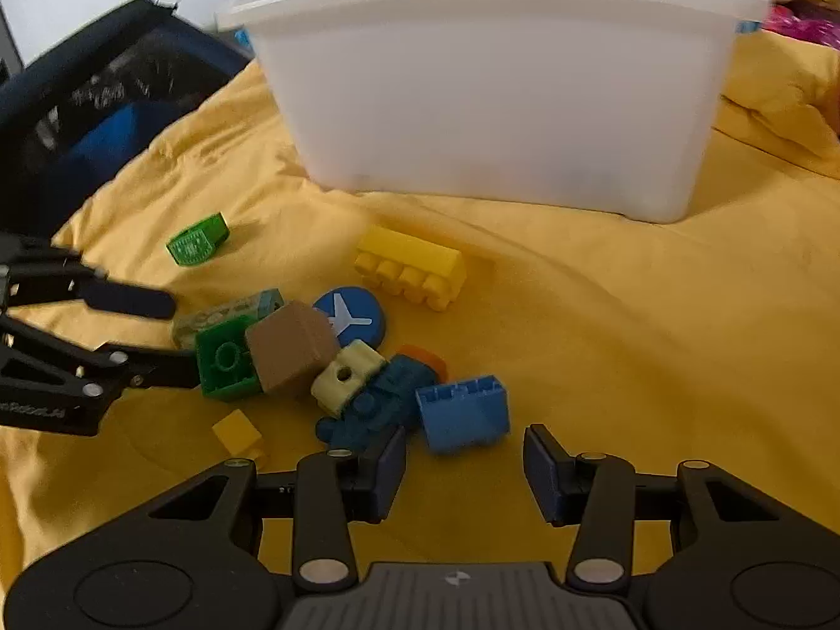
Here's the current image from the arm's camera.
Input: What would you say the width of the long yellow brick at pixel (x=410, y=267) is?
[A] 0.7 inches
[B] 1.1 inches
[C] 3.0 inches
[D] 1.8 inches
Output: [B]
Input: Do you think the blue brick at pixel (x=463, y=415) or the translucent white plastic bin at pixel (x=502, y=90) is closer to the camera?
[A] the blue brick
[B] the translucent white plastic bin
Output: [A]
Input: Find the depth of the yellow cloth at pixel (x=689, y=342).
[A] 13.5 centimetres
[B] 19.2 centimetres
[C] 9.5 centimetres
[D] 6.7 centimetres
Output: [B]
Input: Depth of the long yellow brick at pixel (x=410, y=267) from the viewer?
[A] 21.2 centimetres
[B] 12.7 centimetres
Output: [A]
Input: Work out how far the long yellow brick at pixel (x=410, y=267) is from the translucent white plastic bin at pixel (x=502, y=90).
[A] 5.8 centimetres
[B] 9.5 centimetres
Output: [B]
